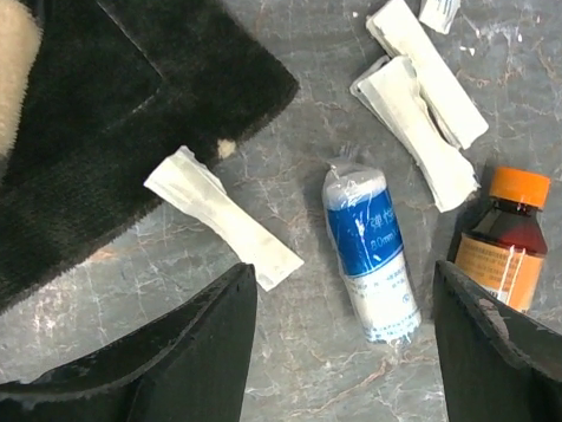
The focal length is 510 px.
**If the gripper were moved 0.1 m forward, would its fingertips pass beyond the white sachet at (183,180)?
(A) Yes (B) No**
A

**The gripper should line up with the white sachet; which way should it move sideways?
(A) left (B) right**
A

